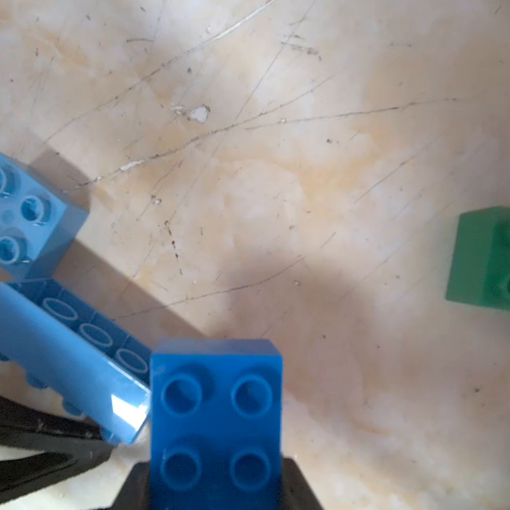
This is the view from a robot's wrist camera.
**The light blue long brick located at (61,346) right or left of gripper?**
Left

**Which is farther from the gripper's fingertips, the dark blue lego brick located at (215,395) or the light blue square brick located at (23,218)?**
The light blue square brick

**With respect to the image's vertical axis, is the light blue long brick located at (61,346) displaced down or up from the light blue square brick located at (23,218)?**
Down

